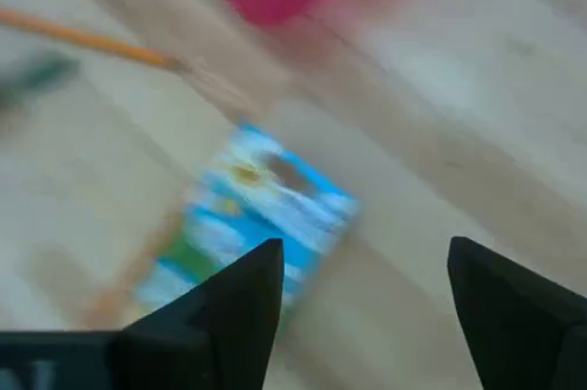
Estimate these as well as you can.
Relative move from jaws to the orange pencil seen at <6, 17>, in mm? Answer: left 294 / up 78 / forward 273
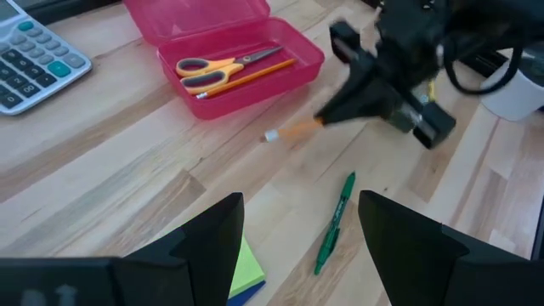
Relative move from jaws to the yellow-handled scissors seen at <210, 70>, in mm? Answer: left 108 / up 35 / forward 333
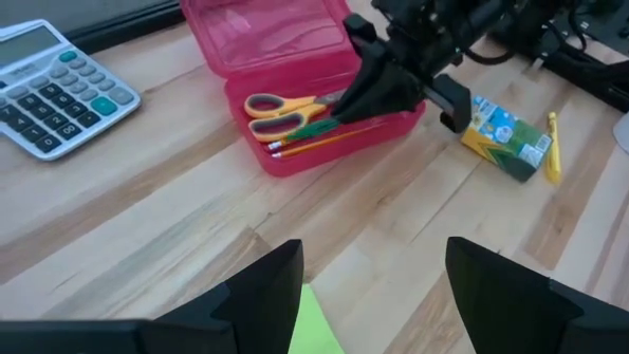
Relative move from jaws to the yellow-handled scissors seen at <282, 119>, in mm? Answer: left 81 / up 0 / forward 311
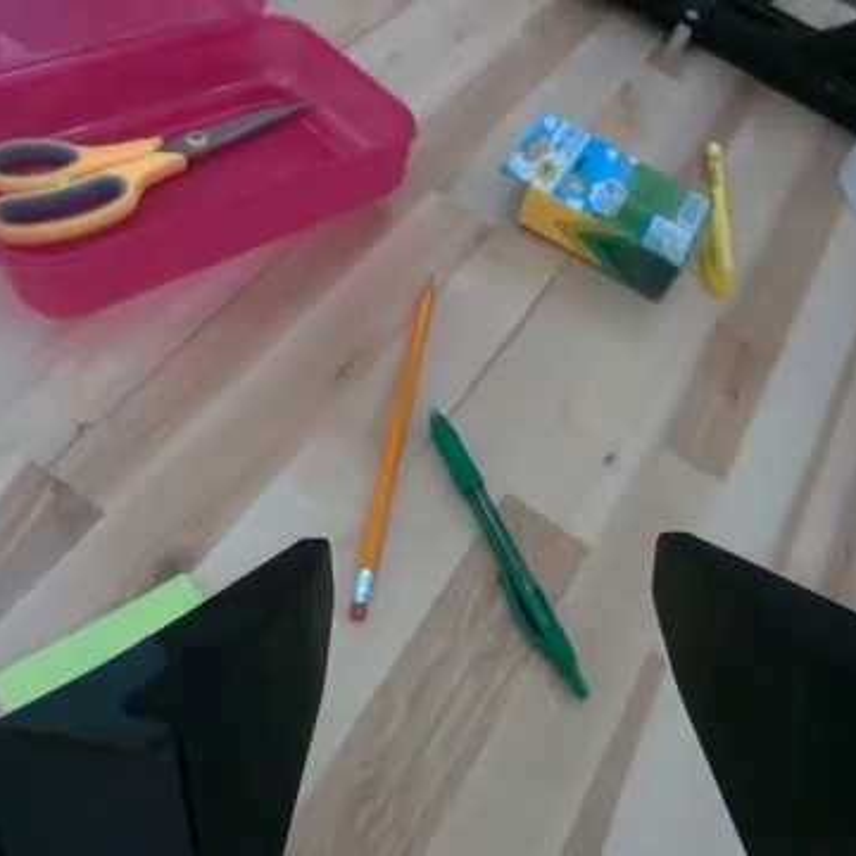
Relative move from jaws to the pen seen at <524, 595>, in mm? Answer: right 35 / down 123 / forward 193
